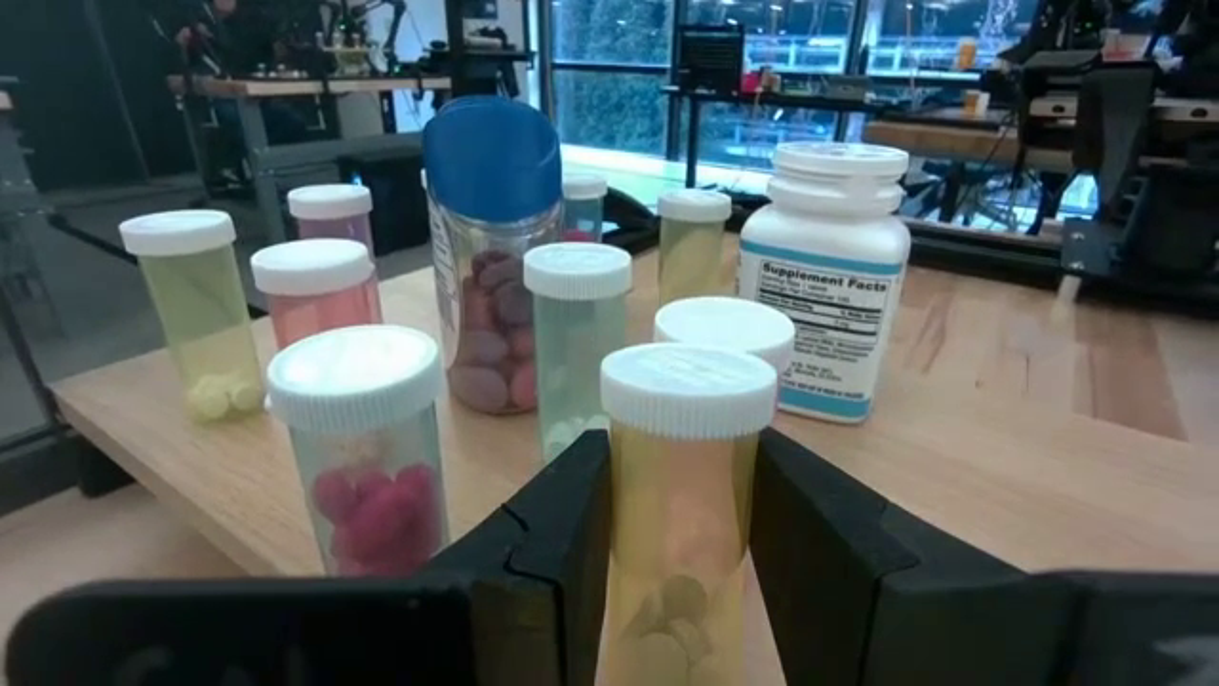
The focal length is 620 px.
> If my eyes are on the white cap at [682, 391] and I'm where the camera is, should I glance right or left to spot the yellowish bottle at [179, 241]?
Left
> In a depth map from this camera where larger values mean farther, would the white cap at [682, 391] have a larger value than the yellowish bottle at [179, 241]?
No
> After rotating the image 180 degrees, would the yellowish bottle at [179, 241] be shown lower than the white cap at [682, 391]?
Yes
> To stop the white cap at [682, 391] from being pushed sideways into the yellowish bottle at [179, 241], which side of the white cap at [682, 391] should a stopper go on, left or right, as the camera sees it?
Left
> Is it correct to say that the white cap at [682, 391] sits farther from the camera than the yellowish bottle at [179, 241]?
No
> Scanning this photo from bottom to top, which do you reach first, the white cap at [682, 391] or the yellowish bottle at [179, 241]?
The white cap
